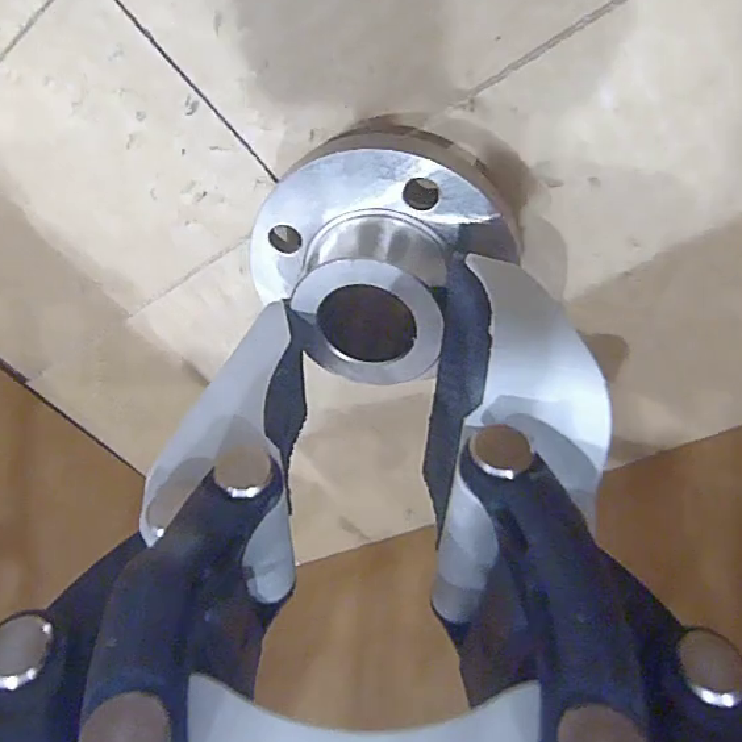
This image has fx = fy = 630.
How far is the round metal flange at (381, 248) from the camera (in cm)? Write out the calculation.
Actual size ≈ 3.7 cm
Edges: (287, 174), (433, 290)
Size in the image = √((433 − 287)² + (290 − 174)²) = 186 px
Distance = focal length × actual size / size in the image = 630 × 3.7 / 186 = 12.5 cm
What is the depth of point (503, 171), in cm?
12.8
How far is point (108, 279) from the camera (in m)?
0.166
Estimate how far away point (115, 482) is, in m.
0.208
